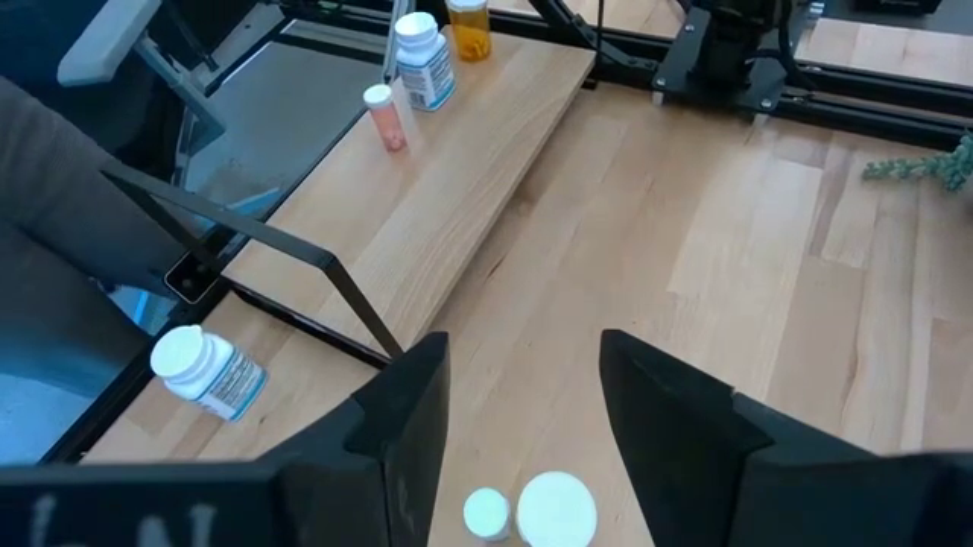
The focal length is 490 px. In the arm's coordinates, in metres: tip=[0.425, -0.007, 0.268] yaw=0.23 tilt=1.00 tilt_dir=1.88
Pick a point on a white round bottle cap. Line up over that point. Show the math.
White round bottle cap: at (555, 506)
Where the gripper would land: (547, 522)
Gap right in the picture ≈ 0.005 m
Gap up in the picture ≈ 0.008 m
Picture right, in the arm's axes = (cos(yaw), sin(yaw)) = (cos(0.23), sin(0.23)) = (0.974, 0.228)
Picture up, in the arm's axes = (-sin(yaw), cos(yaw)) = (-0.228, 0.974)
Move = gap right × picture right + gap up × picture up = 0.005 × (0.974, 0.228) + 0.008 × (-0.228, 0.974) = (0.003, 0.009) m
Target = tip + move = (0.425, -0.007) + (0.003, 0.009) = (0.428, 0.002) m
Length of the move = √(0.003² + 0.009²) = 0.009 m
Lined up before the move (within 0.02 m)? 0.009 < 0.02, so yes
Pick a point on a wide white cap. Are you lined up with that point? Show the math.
Wide white cap: at (177, 351)
Where the gripper would land: (547, 522)
Gap right in the picture ≈ -0.259 m
Gap up in the picture ≈ 0.110 m
Picture right, in the arm's axes = (cos(yaw), sin(yaw)) = (cos(0.23), sin(0.23)) = (0.974, 0.228)
Picture up, in the arm's axes = (-sin(yaw), cos(yaw)) = (-0.228, 0.974)
Move = gap right × picture right + gap up × picture up = -0.259 × (0.974, 0.228) + 0.110 × (-0.228, 0.974) = (-0.277, 0.048) m
Target = tip + move = (0.425, -0.007) + (-0.277, 0.048) = (0.148, 0.041) m
Length of the move = √((-0.277)² + 0.048²) = 0.281 m
Lined up (within 0.02 m)? 0.281 ≥ 0.02, so no
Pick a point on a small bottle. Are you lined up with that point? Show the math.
Small bottle: at (210, 374)
Where the gripper would land: (547, 522)
Gap right in the picture ≈ -0.243 m
Gap up in the picture ≈ 0.102 m
Picture right, in the arm's axes = (cos(yaw), sin(yaw)) = (cos(0.23), sin(0.23)) = (0.974, 0.228)
Picture up, in the arm's axes = (-sin(yaw), cos(yaw)) = (-0.228, 0.974)
Move = gap right × picture right + gap up × picture up = -0.243 × (0.974, 0.228) + 0.102 × (-0.228, 0.974) = (-0.260, 0.044) m
Target = tip + move = (0.425, -0.007) + (-0.260, 0.044) = (0.165, 0.037) m
Length of the move = √((-0.260)² + 0.044²) = 0.264 m
Lined up (within 0.02 m)? 0.264 ≥ 0.02, so no
